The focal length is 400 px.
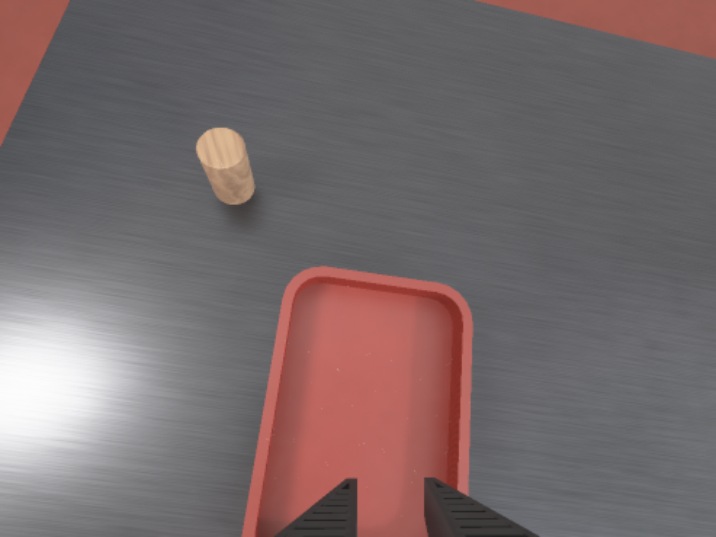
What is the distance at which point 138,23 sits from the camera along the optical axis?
305 millimetres

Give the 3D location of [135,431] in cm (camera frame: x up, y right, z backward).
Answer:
(-9.4, -12.7, -23.0)

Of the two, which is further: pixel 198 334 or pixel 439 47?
pixel 439 47

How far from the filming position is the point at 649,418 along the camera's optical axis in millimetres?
273

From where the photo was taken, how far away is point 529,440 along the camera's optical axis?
0.846ft

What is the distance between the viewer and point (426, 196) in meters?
0.297

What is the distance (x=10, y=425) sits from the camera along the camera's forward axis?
222 mm

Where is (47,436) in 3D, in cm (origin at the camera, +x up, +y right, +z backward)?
(-9.3, -17.3, -22.3)

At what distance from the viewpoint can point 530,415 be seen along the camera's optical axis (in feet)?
0.860

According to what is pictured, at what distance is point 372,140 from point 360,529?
25.8 cm

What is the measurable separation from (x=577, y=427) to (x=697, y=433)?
0.089 meters

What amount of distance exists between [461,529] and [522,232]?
0.798ft

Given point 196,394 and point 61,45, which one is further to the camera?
point 61,45

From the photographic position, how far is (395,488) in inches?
9.32

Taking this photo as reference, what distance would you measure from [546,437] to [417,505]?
96mm

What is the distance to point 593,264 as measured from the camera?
11.81 inches
